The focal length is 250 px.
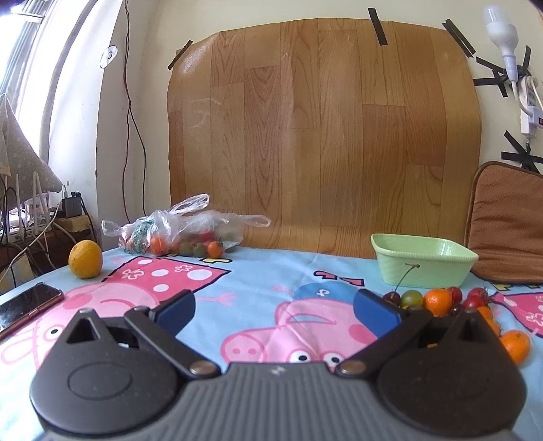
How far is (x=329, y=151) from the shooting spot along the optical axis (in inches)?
19.33

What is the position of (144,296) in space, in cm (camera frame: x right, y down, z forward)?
(-17.1, 8.1, 28.4)

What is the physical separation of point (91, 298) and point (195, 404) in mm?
316

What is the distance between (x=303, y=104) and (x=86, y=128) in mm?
601

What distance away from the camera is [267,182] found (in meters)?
0.56

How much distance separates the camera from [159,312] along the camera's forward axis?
97 mm

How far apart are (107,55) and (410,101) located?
789 mm

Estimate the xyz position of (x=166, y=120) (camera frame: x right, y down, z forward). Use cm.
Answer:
(-30.5, -30.9, 59.7)

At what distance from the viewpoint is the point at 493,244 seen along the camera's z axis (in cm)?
40.3

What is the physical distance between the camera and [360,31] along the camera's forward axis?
0.41 meters

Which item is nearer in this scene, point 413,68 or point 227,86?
point 413,68

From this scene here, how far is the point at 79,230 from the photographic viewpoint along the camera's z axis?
49.7 centimetres

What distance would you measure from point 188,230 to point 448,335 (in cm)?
45.6

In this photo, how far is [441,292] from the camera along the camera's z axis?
23.7 cm

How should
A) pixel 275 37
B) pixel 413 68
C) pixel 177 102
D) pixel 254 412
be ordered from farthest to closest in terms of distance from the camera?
pixel 177 102 > pixel 275 37 > pixel 413 68 > pixel 254 412

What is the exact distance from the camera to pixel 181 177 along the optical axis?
626 mm

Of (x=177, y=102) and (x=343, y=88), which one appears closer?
(x=343, y=88)

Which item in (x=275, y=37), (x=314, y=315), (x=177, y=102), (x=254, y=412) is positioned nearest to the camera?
(x=254, y=412)

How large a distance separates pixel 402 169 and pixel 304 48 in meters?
0.34

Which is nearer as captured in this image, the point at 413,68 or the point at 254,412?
the point at 254,412

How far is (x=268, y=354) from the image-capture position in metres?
0.20

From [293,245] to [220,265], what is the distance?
0.601 feet

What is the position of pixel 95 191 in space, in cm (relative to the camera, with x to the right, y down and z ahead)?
(-49.0, -11.2, 54.6)
